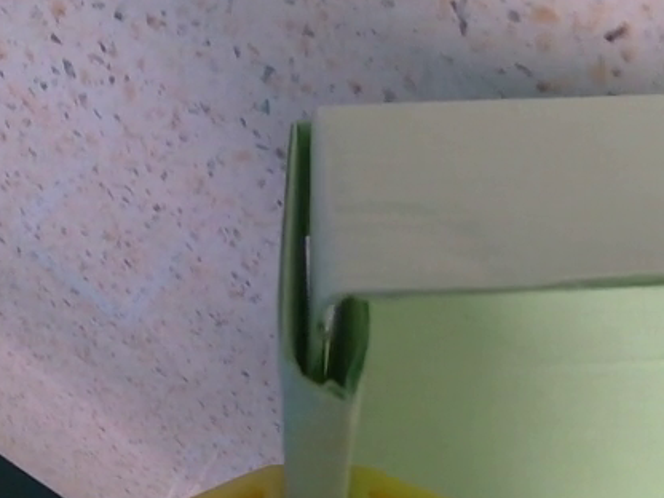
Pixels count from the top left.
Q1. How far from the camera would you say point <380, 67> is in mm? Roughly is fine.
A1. ~127 mm

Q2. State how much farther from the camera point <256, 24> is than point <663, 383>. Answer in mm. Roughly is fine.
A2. ~26 mm

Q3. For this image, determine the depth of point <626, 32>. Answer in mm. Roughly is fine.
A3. ~106 mm

